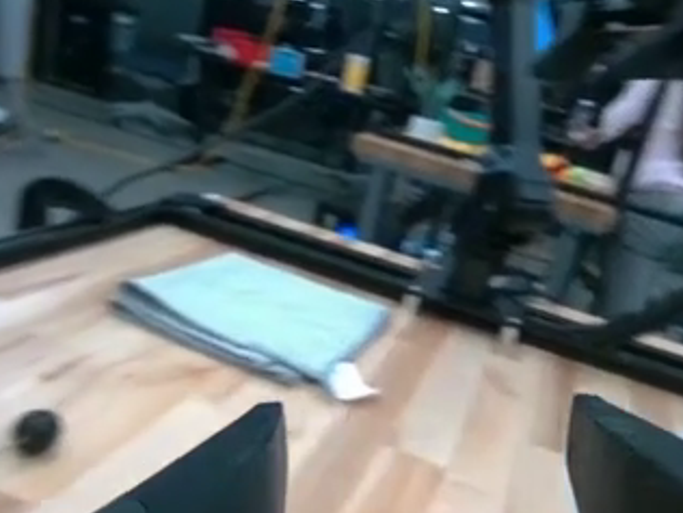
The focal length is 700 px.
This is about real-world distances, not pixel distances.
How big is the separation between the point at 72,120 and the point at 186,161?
103.6 cm

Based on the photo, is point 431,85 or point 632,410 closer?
point 632,410

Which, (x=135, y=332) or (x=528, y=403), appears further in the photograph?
(x=528, y=403)

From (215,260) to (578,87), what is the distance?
37.1 cm

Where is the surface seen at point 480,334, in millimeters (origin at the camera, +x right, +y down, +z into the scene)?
(146, 82, 724)

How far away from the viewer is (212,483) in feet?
0.245

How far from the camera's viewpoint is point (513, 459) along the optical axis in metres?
0.492

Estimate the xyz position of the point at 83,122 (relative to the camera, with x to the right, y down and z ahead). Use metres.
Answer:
(-1.747, -0.898, 4.850)

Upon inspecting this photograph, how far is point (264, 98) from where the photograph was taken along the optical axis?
4.281m

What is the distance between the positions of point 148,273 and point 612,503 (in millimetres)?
617

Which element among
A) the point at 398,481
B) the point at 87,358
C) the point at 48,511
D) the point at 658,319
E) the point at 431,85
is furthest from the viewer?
the point at 431,85

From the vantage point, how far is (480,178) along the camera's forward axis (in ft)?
2.281

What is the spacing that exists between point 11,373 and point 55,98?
5.078 meters

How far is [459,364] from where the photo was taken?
634 mm

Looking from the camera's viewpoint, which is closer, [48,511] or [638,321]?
[48,511]

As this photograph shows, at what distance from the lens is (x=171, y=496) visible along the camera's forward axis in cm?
7.1

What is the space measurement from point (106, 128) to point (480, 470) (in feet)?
15.539

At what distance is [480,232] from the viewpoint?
0.712 metres

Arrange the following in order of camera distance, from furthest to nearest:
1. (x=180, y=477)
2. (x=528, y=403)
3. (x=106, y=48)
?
(x=106, y=48) > (x=528, y=403) > (x=180, y=477)

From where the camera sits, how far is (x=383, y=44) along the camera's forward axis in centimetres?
397.2

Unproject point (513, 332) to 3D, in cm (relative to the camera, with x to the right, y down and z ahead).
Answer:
(17.7, 7.8, 71.1)

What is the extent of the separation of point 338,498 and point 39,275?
13.66 inches

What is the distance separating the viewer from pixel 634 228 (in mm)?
2089
